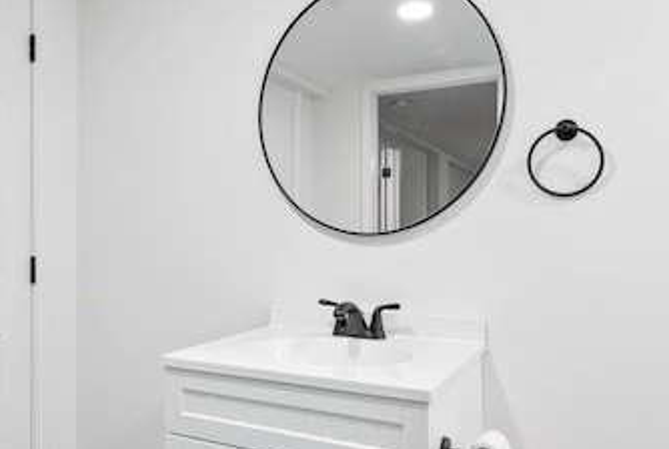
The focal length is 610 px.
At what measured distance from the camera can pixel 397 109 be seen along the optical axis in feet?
5.66

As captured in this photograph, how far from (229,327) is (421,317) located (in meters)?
0.68

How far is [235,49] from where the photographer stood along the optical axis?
199 centimetres

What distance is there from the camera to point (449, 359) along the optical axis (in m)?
1.42

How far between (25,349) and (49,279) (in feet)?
0.86

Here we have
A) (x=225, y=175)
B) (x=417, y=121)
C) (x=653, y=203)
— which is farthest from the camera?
(x=225, y=175)

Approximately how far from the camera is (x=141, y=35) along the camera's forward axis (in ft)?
7.24

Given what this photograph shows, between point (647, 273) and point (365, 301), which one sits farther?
point (365, 301)

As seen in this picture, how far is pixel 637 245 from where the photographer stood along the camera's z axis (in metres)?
1.44

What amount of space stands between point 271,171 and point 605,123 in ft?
3.15

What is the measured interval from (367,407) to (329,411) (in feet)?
0.29

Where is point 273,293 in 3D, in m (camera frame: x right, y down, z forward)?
(-0.19, 0.22, 1.91)

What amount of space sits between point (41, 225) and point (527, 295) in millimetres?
1704

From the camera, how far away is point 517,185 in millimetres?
1566

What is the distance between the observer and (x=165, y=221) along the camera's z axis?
213 cm

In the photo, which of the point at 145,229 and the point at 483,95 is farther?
the point at 145,229

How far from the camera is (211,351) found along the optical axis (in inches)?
59.3

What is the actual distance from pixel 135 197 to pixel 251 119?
57 centimetres

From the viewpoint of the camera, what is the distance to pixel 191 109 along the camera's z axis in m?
2.08

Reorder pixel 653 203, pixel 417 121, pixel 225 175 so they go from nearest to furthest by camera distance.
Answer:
1. pixel 653 203
2. pixel 417 121
3. pixel 225 175

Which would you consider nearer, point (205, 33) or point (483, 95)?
point (483, 95)

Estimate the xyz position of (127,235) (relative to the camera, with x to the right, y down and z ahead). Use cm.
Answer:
(-76, 4, 222)

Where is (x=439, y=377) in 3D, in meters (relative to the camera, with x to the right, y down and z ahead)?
(0.22, 0.31, 1.24)
